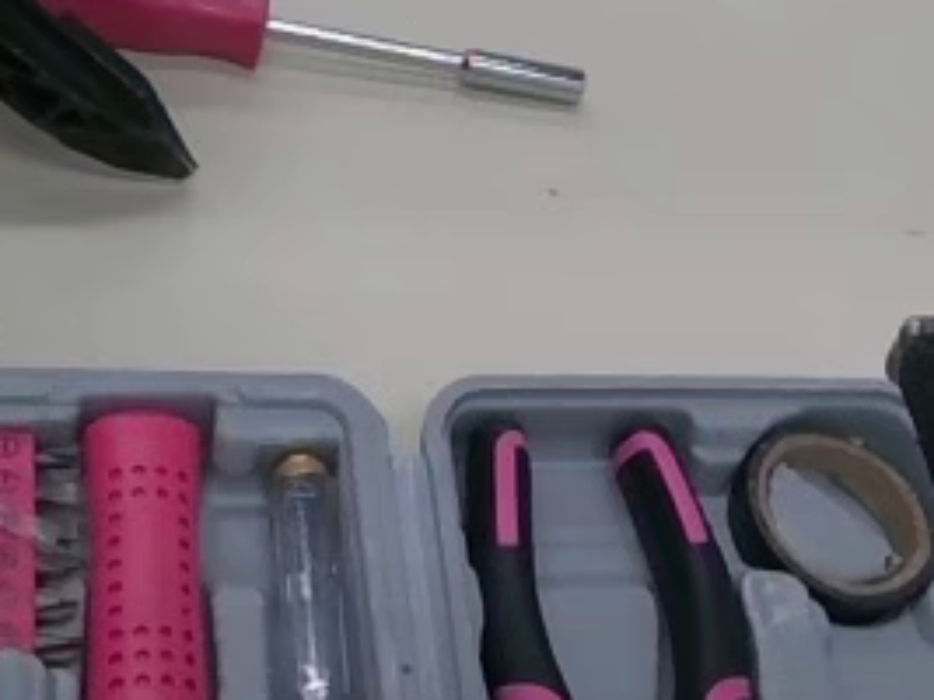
Is the breadth of the tape roll at <816, 453> smaller than 26 mm?
nope
how far away is the tape roll at <816, 453> from the camera in this shot
(in mm) Tell me briefly.
The tape roll at <816, 453> is at a depth of 296 mm.
